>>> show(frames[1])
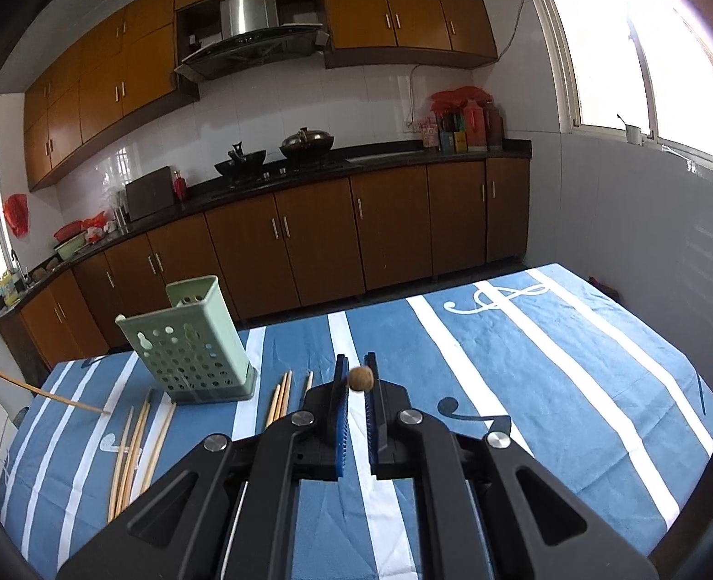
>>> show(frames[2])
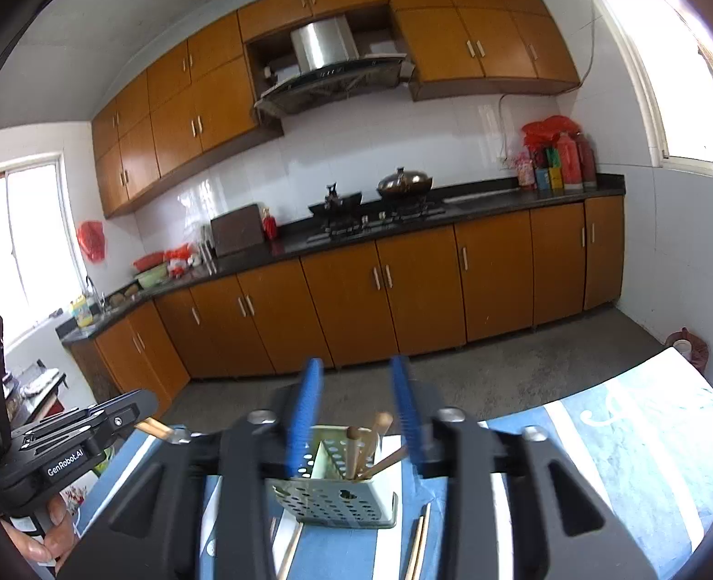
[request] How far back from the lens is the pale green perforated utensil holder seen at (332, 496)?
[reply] ~0.7 feet.
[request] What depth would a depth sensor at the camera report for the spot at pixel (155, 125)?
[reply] ~4.2 feet.
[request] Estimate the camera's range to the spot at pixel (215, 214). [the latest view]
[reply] ~6.1 feet.
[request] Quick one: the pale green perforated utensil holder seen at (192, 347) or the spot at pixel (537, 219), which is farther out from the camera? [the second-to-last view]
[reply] The spot at pixel (537, 219).
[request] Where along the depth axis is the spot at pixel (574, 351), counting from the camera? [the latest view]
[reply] ~3.7 feet.
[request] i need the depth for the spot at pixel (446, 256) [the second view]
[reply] ~4.1 feet.
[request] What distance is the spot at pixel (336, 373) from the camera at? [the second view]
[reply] ~5.2 feet.
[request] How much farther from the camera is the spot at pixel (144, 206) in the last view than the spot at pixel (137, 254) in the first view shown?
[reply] 2.3 feet.
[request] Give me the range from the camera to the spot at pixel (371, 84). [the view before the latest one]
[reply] ~5.0 feet.
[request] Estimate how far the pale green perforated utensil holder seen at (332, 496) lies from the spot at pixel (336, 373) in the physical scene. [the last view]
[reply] ~4.6 feet.
